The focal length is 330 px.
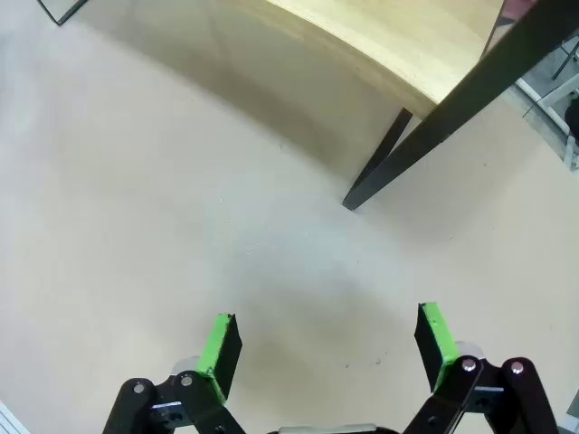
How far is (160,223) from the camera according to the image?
0.778ft

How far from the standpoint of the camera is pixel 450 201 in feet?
0.770

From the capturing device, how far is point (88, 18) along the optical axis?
25.9 cm

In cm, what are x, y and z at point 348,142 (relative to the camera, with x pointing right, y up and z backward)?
(4.8, 6.3, -23.8)

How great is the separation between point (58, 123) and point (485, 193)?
385 millimetres

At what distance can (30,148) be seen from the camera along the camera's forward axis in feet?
0.813

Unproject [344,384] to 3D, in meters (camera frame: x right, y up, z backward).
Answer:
(0.043, -0.114, -0.218)

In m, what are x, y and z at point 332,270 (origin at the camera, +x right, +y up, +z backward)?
(0.034, -0.031, -0.229)

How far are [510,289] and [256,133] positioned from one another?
0.795ft

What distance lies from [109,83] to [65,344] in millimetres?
235

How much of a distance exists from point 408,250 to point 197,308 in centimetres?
15.9

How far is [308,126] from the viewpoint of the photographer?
0.244 metres

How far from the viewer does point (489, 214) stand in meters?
0.233

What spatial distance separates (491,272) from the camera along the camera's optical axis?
227 millimetres

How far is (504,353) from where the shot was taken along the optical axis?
0.216 meters

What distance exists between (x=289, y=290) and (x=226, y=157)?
0.109 m

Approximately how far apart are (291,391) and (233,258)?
0.106 meters

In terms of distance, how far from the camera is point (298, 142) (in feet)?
0.797
